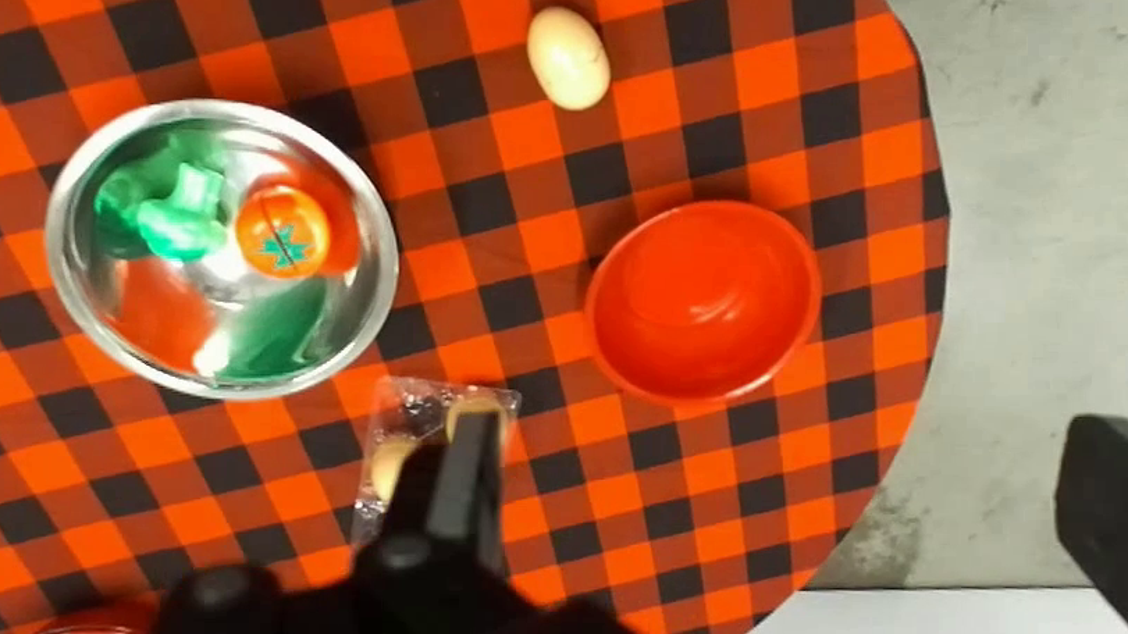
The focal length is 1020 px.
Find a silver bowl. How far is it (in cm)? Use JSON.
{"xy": [234, 305], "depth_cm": 67.2}
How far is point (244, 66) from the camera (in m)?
0.62
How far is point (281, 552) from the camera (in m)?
0.82
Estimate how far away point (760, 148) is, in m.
0.69
